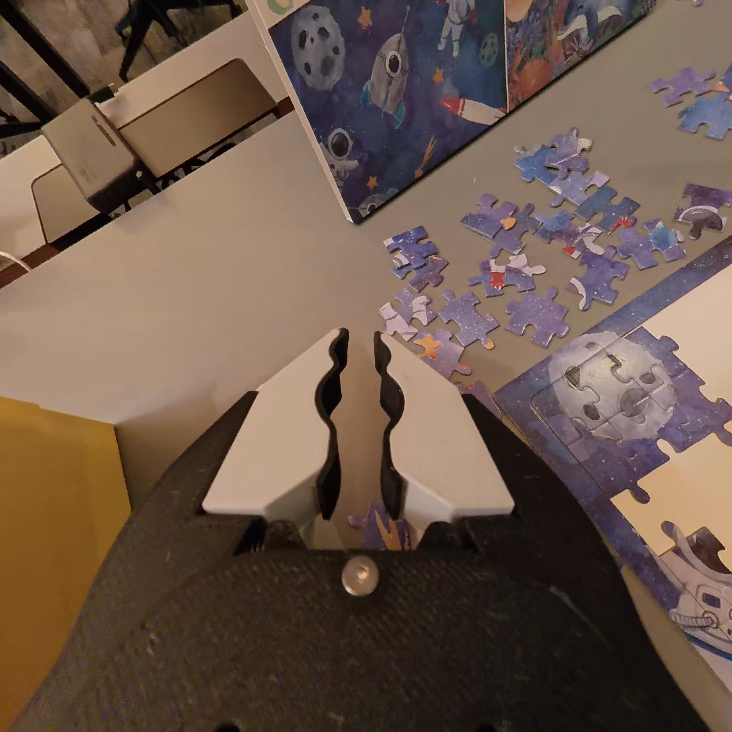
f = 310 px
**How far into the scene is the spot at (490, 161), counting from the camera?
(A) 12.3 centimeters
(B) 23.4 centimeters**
(B)

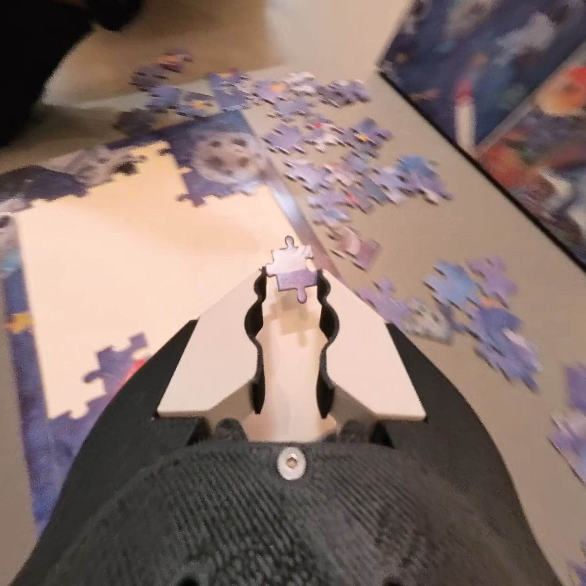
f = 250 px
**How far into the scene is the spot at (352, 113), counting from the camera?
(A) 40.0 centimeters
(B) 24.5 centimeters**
(B)

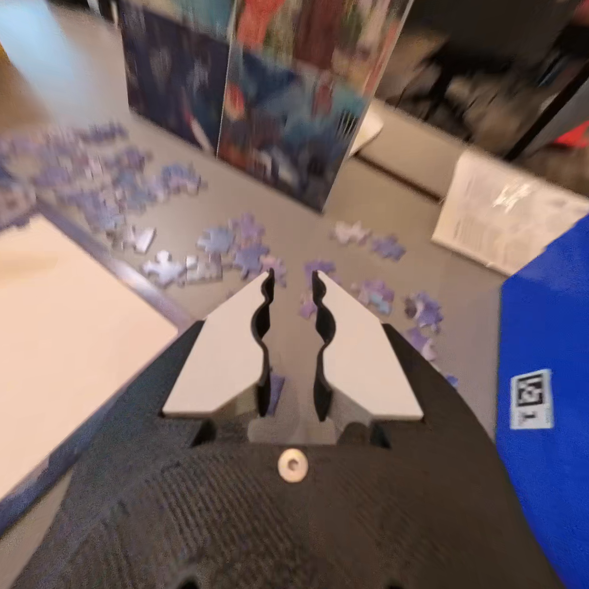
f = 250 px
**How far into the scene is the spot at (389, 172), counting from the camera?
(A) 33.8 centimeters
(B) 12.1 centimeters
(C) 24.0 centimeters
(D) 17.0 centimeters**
(A)

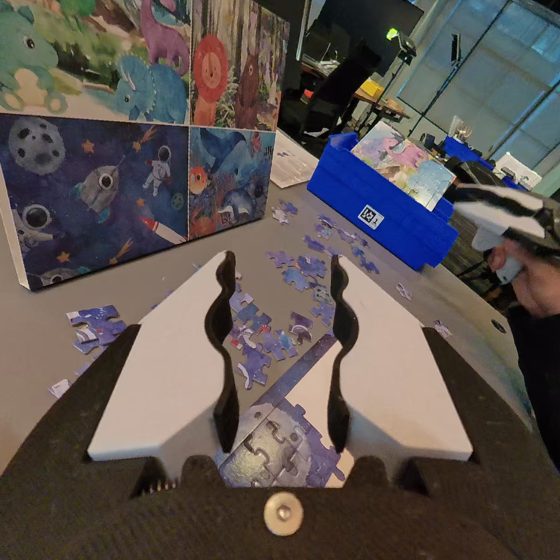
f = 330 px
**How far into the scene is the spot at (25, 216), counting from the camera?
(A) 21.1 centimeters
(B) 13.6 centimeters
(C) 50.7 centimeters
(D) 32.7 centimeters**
(A)

